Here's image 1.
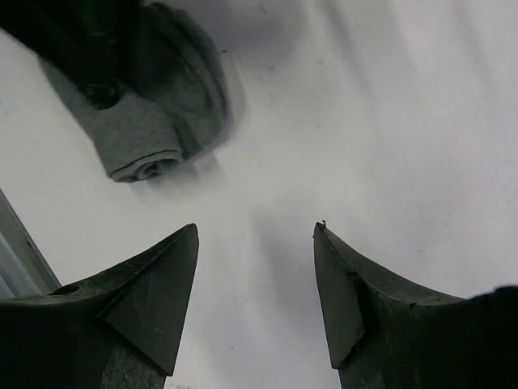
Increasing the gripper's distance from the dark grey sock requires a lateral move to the right.
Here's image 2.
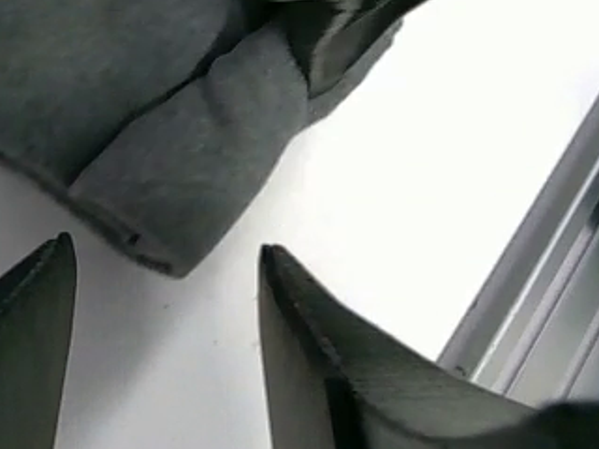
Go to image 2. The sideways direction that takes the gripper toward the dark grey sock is left.
